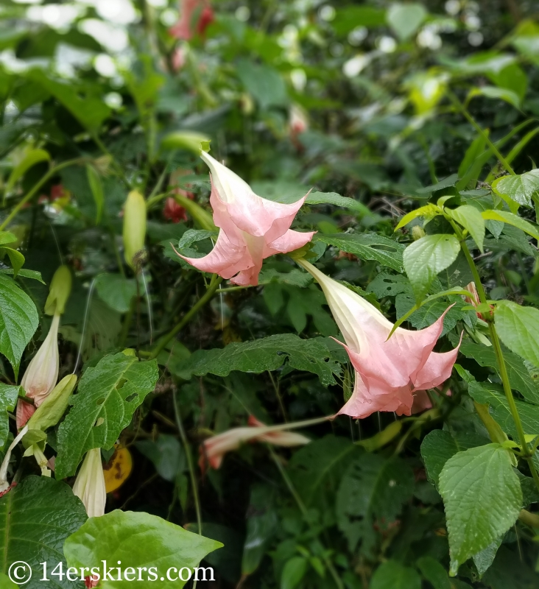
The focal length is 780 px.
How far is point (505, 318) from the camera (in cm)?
84.2
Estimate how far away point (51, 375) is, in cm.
100.4
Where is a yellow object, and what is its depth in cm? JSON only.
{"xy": [117, 469], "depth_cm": 104.4}
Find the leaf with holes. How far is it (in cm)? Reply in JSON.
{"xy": [102, 408], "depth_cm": 91.4}
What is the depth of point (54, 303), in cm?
110.7
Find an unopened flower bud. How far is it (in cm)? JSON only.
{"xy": [40, 374], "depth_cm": 100.0}
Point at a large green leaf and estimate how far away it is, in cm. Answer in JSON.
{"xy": [264, 358], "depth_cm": 94.7}
